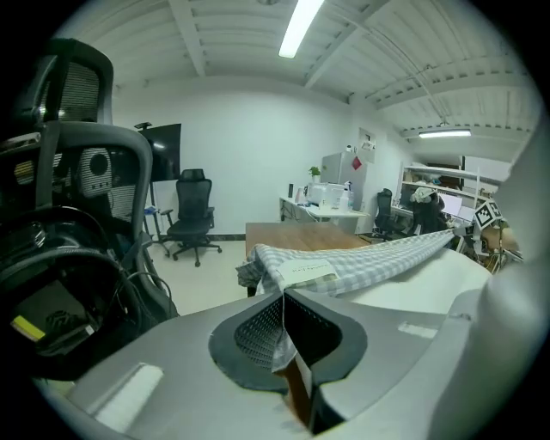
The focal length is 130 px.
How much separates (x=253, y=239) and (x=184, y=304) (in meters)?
0.988

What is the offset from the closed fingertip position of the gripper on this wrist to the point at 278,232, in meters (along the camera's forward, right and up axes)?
(0.548, 0.001, 0.000)

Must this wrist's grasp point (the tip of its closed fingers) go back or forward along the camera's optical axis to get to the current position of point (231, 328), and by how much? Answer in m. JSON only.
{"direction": "back", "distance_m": 0.044}

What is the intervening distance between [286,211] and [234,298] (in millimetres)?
1463

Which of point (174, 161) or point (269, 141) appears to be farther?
point (269, 141)

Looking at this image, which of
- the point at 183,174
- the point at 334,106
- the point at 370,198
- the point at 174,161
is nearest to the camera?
the point at 174,161

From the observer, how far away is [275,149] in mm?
1773

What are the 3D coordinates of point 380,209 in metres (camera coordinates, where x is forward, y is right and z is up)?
(2.175, 2.053, 0.256)

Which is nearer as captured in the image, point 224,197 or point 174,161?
point 174,161

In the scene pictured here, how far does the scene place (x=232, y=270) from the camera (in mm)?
1395

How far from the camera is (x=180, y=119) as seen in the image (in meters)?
1.308

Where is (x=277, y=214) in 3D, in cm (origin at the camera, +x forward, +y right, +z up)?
(210.1, 0.2, 12.5)

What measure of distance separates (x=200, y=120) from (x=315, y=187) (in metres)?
1.850

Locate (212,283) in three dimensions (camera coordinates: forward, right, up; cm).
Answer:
(116.5, -65.2, -62.1)

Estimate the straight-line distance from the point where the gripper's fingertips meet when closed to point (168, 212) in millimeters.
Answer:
1739

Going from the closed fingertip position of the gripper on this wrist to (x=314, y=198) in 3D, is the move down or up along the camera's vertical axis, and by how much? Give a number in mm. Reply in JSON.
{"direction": "up", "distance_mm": 325}

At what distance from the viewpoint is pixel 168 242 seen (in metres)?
1.728

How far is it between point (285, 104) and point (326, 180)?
1361mm

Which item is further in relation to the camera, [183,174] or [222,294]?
[183,174]

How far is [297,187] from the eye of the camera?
203.4 cm

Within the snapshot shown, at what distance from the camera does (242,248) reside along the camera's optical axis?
6.085 ft

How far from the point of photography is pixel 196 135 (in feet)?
4.783

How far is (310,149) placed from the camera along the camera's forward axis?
1.878 metres

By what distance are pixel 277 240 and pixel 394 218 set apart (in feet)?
10.275

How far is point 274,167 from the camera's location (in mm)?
1856

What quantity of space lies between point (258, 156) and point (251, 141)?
0.248 metres

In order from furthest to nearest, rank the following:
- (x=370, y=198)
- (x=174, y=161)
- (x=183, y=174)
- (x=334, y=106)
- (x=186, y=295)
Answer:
(x=370, y=198)
(x=334, y=106)
(x=183, y=174)
(x=174, y=161)
(x=186, y=295)
